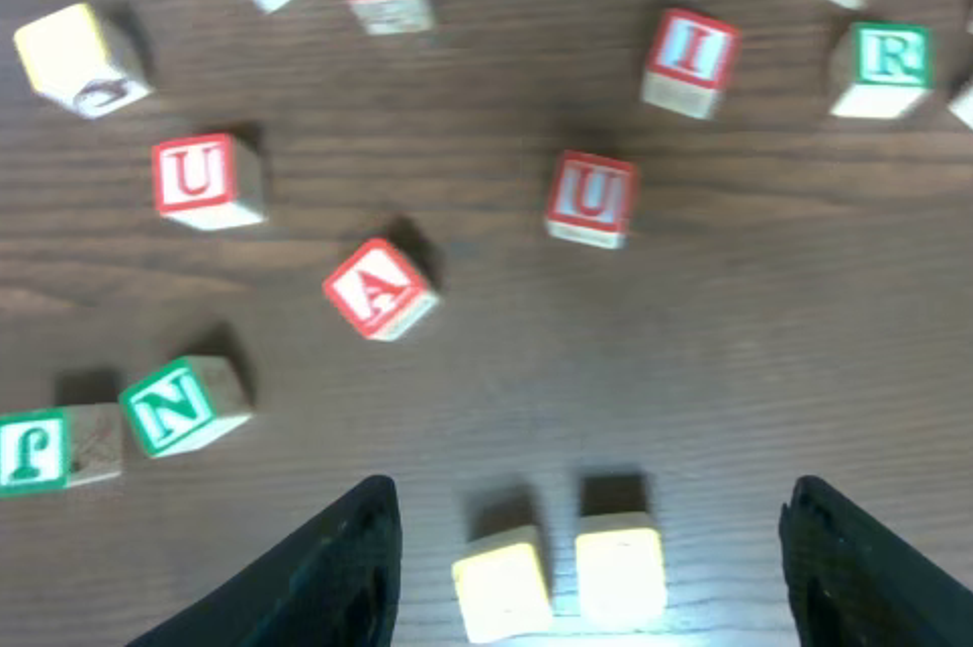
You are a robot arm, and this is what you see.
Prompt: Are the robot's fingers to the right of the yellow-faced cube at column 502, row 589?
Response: yes

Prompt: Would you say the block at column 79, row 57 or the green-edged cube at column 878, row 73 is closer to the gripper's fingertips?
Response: the green-edged cube

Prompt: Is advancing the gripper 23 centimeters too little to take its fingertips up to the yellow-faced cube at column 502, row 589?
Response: no

